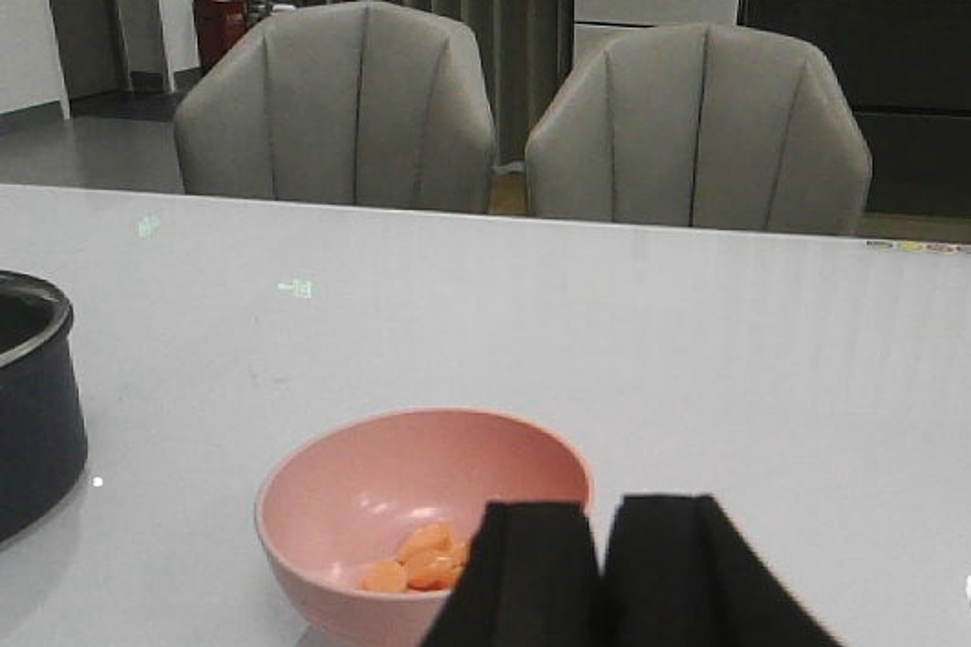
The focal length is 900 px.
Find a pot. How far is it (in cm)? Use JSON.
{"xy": [42, 428], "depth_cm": 42.5}
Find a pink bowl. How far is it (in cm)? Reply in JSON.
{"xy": [372, 479], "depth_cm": 41.7}
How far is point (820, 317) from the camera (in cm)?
71.5
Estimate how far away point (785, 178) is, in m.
1.293
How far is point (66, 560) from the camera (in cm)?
41.2
